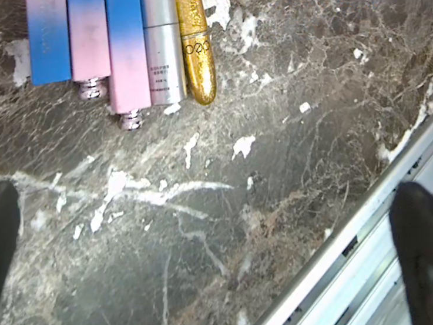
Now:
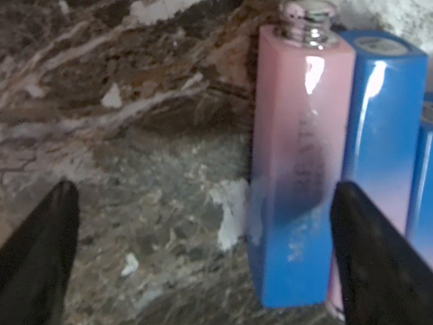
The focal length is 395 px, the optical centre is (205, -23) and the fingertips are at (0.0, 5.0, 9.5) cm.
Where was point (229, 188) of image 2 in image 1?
[17, 45]
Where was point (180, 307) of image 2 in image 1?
out of view
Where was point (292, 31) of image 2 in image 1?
out of view
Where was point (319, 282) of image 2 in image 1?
[64, 66]
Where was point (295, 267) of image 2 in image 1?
[48, 55]
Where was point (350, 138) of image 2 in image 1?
out of view
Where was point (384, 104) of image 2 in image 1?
out of view
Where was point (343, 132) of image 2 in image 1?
out of view
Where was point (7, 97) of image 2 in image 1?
out of view
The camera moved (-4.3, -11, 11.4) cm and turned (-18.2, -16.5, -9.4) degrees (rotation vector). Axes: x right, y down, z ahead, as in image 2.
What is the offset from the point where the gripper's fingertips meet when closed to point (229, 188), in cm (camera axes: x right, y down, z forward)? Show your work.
Match in image 1: (17, 45)
Lens distortion: small
With the camera's turn undone = (17, 45) rotated by (18.2, 16.5, 9.4) degrees = (145, -103)
Disparity in y = -103 - 188 = -291 px
Pixels from centre = -103 - (-23) = -80 px
Depth = (focal length * move down - pixels from centre * move ahead) / disparity = (395 * (-11) - (-80) * 11.4) / (-291) = (-4345 - (-912)) / (-291) = -3433 / (-291) = 11.8 cm
Right of the camera ≈ 0.7 cm
Down from the camera ≈ 5.9 cm
From the fingertips = (right, down, depth) - fingertips = (0.7, 5.9, 11.8) - (0.0, 5.0, 9.5) = (0.7, 0.9, 2.3) cm
Between the fingers? no
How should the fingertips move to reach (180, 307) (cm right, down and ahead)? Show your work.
Match in image 1: out of view, so can't triangulate
Depth ≈ 12.7 cm
Right of the camera ≈ -0.8 cm
Down from the camera ≈ 9.9 cm
From the fingertips = (right, down, depth) - fingertips = (-0.8, 9.9, 12.7) - (0.0, 5.0, 9.5) = (-0.8, 4.9, 3.2) cm
Between the fingers? no
